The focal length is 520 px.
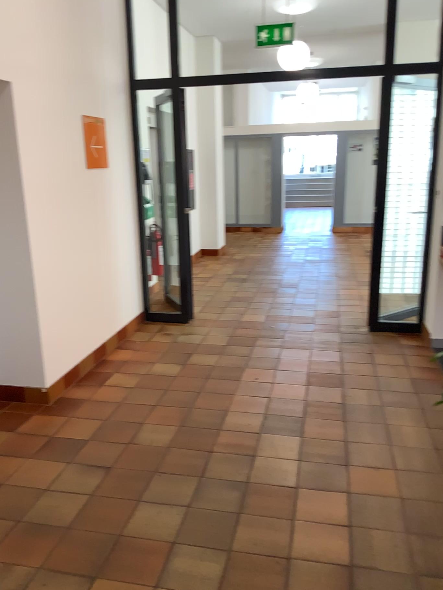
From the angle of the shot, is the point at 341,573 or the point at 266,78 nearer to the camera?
the point at 341,573

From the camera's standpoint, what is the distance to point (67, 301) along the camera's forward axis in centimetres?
382

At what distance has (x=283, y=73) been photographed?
465 cm

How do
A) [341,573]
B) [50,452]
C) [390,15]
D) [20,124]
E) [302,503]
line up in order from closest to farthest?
[341,573], [302,503], [50,452], [20,124], [390,15]

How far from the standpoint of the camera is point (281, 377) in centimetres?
394

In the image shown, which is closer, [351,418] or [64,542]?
[64,542]

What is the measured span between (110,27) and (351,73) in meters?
2.12

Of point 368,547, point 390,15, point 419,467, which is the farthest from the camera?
point 390,15

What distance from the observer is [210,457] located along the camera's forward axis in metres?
2.90

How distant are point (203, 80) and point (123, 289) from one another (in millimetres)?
2086

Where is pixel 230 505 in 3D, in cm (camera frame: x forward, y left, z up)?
(250, -4, -102)

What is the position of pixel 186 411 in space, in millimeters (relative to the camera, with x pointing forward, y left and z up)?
(3435, 234, -774)

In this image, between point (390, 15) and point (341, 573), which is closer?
point (341, 573)

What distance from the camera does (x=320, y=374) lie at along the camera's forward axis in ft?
13.0

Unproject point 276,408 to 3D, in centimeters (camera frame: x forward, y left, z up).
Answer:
(344, -36, -76)

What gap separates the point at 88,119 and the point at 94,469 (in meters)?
2.68

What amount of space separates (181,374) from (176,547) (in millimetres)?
1856

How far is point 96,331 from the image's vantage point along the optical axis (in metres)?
4.36

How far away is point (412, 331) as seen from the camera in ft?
15.9

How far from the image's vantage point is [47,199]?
3.49 meters

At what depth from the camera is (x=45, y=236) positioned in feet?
11.4

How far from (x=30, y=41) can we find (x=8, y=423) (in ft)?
7.96

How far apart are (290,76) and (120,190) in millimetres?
1864
